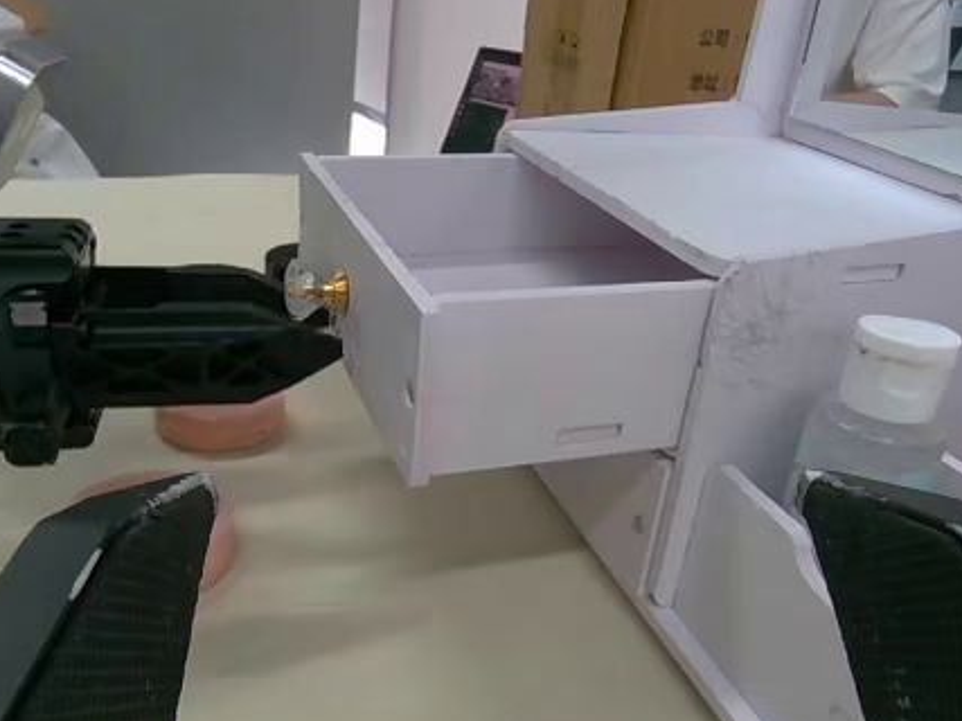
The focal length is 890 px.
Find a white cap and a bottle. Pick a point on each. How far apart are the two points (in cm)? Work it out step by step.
White cap: at (900, 359), depth ≈ 20.3 cm
Bottle: at (875, 426), depth ≈ 21.1 cm
Gap in the image plane ≈ 1.6 cm
Depth gap = 21.1 − 20.3 = 0.8 cm
Distance = √(gap in the image plane² + depth gap²) = √(1.6² + 0.8²) = 1.8 cm
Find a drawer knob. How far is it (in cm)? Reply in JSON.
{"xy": [309, 291], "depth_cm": 26.3}
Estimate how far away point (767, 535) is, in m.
0.223
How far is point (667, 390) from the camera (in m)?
0.241
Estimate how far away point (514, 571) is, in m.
0.297
